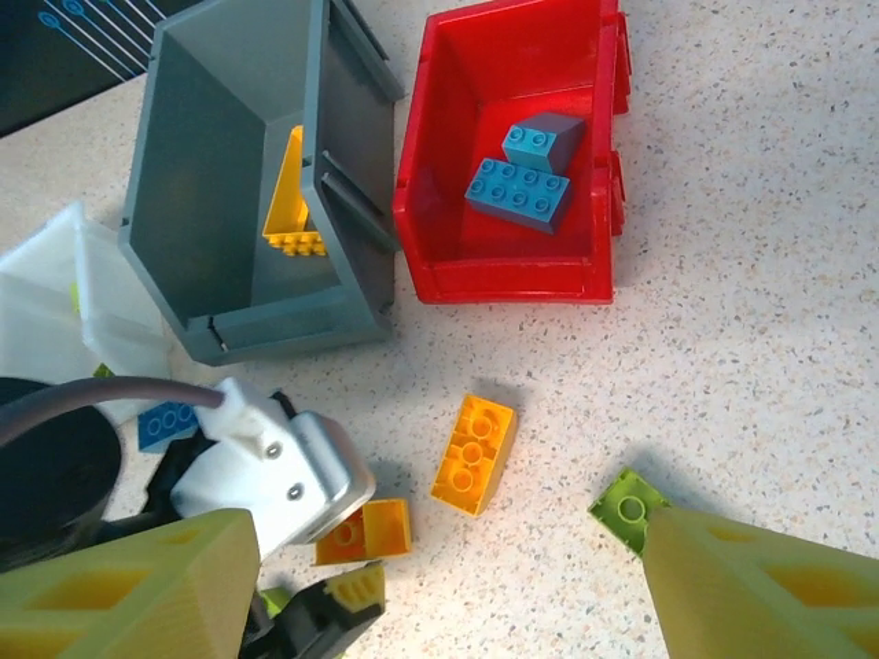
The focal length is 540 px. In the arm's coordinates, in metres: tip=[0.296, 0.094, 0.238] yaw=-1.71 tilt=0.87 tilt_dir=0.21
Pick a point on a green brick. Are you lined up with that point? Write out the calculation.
Green brick: pixel (624, 508)
Going straight down, the gripper lands at: (603, 528)
Error right in the picture ≈ 0.011 m
Error up in the picture ≈ 0.009 m
Picture right, in the arm's axes = (cos(yaw), sin(yaw)) = (cos(-1.71), sin(-1.71)) = (-0.139, -0.990)
Picture up, in the arm's axes = (-sin(yaw), cos(yaw)) = (0.990, -0.139)
Move = error right × picture right + error up × picture up = 0.011 × (-0.139, -0.990) + 0.009 × (0.990, -0.139) = (0.007, -0.012) m
Goal = tip + move = (0.296, 0.094) + (0.007, -0.012) = (0.303, 0.082) m
Length of the move = √(0.007² + (-0.012)²) = 0.014 m
Lined up (within 0.02 m)? 0.014 < 0.02, so yes
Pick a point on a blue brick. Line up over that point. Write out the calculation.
Blue brick: pixel (514, 192)
Going straight down, the gripper lands at: (603, 528)
Error right in the picture ≈ -0.034 m
Error up in the picture ≈ 0.204 m
Picture right, in the arm's axes = (cos(yaw), sin(yaw)) = (cos(-1.71), sin(-1.71)) = (-0.139, -0.990)
Picture up, in the arm's axes = (-sin(yaw), cos(yaw)) = (0.990, -0.139)
Move = error right × picture right + error up × picture up = -0.034 × (-0.139, -0.990) + 0.204 × (0.990, -0.139) = (0.207, 0.005) m
Goal = tip + move = (0.296, 0.094) + (0.207, 0.005) = (0.503, 0.099) m
Length of the move = √(0.207² + 0.005²) = 0.207 m
Lined up before moving (within 0.02 m)? 0.207 ≥ 0.02, so no
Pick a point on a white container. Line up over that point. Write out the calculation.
White container: pixel (84, 298)
Going straight down, the gripper lands at: (603, 528)
Error right in the picture ≈ -0.353 m
Error up in the picture ≈ 0.166 m
Picture right, in the arm's axes = (cos(yaw), sin(yaw)) = (cos(-1.71), sin(-1.71)) = (-0.139, -0.990)
Picture up, in the arm's axes = (-sin(yaw), cos(yaw)) = (0.990, -0.139)
Move = error right × picture right + error up × picture up = -0.353 × (-0.139, -0.990) + 0.166 × (0.990, -0.139) = (0.213, 0.326) m
Goal = tip + move = (0.296, 0.094) + (0.213, 0.326) = (0.509, 0.420) m
Length of the move = √(0.213² + 0.326²) = 0.389 m
Lined up before moving (within 0.02 m)? 0.389 ≥ 0.02, so no
